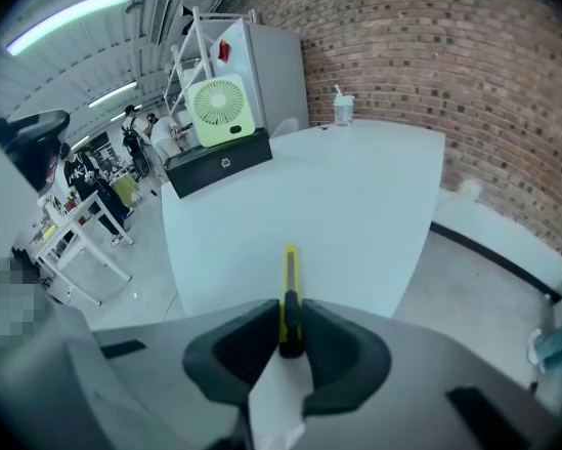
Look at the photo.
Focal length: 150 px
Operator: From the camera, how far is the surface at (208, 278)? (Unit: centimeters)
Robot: 14.9
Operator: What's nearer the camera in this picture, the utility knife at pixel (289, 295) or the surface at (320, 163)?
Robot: utility knife at pixel (289, 295)
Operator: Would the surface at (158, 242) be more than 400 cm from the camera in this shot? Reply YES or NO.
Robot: NO.
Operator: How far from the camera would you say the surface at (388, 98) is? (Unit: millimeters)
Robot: 742
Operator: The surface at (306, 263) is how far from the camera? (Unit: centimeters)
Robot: 14.3
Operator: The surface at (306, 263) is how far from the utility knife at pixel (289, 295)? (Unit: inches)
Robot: 1.6
